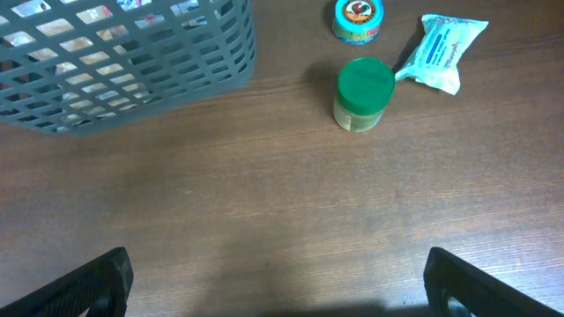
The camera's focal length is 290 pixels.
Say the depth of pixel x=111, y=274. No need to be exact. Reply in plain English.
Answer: It's 8 cm away.
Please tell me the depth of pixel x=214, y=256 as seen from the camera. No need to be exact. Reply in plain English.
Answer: Somewhere near 38 cm.
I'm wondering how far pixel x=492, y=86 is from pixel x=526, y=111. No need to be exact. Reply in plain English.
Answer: Around 5 cm, point to point.
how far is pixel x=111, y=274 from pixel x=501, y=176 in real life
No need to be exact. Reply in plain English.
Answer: Around 44 cm.
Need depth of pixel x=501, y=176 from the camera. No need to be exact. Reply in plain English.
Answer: It's about 37 cm away.
